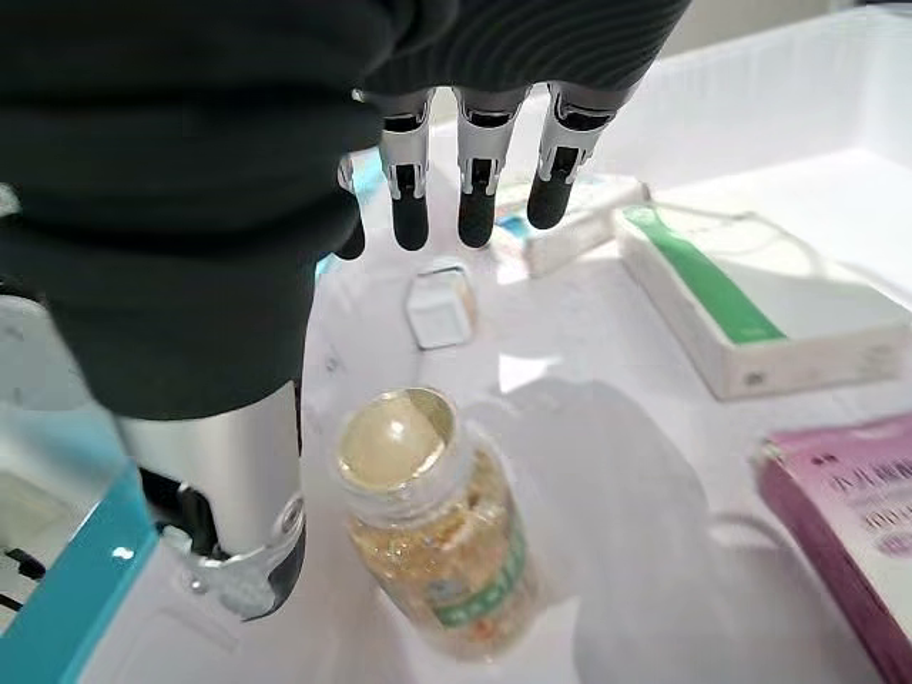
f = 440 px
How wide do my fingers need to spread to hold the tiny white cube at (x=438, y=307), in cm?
5.4cm.
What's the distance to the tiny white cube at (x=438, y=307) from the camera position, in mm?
328mm.
